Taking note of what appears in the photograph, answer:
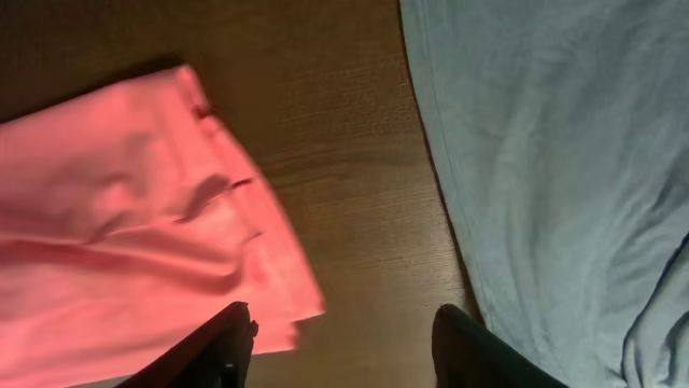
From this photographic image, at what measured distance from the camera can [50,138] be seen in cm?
23.3

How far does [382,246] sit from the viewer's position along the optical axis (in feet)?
0.871

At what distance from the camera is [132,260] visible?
26.3cm

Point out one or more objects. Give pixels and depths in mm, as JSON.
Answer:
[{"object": "sheet", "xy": [560, 161], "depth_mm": 220}]

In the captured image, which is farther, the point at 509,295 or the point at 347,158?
the point at 509,295

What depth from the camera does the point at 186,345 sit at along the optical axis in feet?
0.222

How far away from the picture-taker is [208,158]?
237 millimetres

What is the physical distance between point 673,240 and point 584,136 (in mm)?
102

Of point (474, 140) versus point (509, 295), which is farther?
point (509, 295)

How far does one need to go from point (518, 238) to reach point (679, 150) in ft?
0.348

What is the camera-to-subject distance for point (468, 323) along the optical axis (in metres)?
0.078

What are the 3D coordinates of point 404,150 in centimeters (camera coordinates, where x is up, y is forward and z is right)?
(2.9, 23.7, 4.3)

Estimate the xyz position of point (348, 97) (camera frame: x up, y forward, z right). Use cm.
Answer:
(6.1, 22.4, 0.4)

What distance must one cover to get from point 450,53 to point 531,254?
0.150 metres

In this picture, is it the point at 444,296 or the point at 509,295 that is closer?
the point at 509,295

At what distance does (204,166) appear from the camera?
0.238 m

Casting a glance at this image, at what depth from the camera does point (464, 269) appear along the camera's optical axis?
0.272 meters

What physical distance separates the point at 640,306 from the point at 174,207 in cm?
34.5
